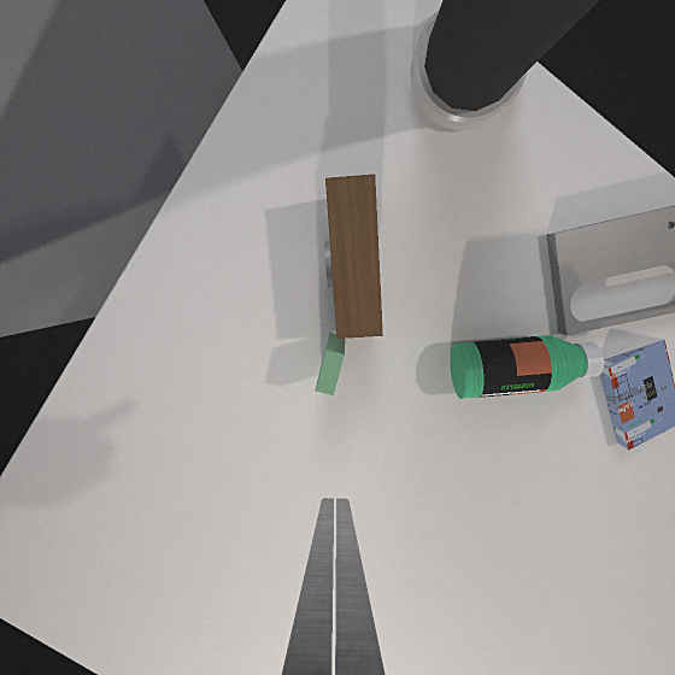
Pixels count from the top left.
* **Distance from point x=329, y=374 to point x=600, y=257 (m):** 0.254
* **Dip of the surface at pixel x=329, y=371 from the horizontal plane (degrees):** 0
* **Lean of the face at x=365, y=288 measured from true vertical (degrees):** 90
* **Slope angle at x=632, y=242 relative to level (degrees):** 0
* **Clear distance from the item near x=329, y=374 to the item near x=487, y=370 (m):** 0.097
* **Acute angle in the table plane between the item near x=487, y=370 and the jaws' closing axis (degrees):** 6
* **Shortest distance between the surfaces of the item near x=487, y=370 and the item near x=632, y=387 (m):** 0.018
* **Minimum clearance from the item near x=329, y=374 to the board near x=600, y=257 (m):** 0.194
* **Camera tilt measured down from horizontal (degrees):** 79
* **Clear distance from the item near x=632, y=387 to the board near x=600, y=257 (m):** 0.027
